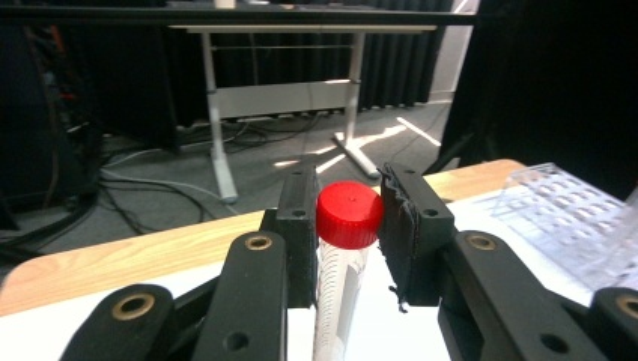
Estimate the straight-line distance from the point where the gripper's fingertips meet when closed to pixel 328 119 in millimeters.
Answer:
2216

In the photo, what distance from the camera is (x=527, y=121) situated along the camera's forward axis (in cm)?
130.7

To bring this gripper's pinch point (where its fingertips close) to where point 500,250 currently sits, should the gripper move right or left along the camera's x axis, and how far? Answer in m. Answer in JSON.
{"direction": "right", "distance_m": 0.028}

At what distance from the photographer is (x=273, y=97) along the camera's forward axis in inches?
65.82

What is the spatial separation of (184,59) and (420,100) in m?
1.755

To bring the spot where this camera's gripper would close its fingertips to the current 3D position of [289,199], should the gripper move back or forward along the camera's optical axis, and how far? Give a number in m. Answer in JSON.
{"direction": "back", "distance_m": 0.030}

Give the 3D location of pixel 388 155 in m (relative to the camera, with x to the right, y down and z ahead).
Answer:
(0.405, -0.149, 1.897)

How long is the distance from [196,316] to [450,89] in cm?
305.6

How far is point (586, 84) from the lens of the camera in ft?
3.478

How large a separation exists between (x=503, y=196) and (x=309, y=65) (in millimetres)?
1782

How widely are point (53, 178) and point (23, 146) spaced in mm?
152

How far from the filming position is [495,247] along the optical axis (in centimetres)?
6.9

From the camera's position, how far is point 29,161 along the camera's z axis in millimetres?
1083

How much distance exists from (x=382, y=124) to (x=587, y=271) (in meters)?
1.969

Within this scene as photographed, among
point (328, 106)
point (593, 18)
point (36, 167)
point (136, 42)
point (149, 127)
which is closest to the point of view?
point (593, 18)

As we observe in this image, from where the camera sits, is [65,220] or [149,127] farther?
[149,127]

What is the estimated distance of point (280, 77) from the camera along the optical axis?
2.011 metres

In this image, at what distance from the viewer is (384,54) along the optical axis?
2.265 m

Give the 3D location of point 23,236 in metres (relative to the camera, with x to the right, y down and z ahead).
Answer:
(-1.027, 0.193, 1.127)

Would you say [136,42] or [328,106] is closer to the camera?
[136,42]

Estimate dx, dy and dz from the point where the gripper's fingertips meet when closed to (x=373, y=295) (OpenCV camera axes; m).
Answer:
(0.046, 0.109, 0.219)

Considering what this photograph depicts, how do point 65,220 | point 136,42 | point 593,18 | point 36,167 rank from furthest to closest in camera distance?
1. point 136,42
2. point 65,220
3. point 36,167
4. point 593,18

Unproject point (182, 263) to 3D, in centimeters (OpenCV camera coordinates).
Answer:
(-15.7, 9.5, 37.6)

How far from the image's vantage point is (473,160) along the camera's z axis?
155.2cm

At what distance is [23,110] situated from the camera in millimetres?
1005

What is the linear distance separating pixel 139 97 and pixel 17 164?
55.8 centimetres
